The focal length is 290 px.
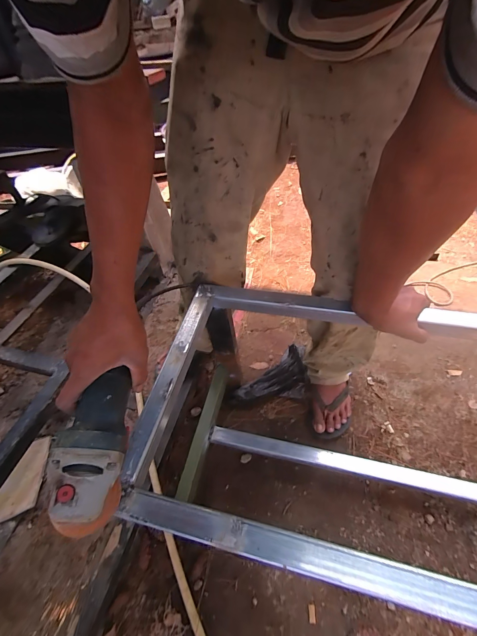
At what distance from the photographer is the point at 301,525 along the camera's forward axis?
25.75 inches

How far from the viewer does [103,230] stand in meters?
0.347

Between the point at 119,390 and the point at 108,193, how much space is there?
0.775 ft

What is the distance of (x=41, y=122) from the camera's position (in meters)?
1.444

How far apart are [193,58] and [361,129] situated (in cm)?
25.7

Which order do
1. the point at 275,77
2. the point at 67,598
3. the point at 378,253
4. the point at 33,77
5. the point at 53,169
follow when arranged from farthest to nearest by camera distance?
the point at 53,169 → the point at 33,77 → the point at 67,598 → the point at 275,77 → the point at 378,253

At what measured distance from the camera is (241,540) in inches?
12.86

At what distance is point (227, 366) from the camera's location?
2.595 feet

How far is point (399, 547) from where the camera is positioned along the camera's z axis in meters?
0.603

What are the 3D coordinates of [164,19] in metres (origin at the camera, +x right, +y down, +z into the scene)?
(-0.137, -0.552, 0.536)

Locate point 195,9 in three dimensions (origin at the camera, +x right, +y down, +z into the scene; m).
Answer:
(-0.056, -0.407, 0.383)

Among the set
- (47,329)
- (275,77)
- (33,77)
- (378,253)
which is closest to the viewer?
(378,253)

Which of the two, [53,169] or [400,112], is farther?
[53,169]

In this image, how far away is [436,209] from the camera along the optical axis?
0.260 metres

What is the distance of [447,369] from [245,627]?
793 millimetres

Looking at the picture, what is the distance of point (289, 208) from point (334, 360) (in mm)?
1002

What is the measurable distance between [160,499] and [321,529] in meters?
0.468

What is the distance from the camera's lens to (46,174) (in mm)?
1415

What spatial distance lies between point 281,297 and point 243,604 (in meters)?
0.616

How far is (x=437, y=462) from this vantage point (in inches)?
27.30

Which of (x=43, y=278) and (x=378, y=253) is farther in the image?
(x=43, y=278)

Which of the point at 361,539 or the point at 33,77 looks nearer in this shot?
the point at 361,539

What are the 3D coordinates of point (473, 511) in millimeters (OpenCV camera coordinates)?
(509, 418, 628)
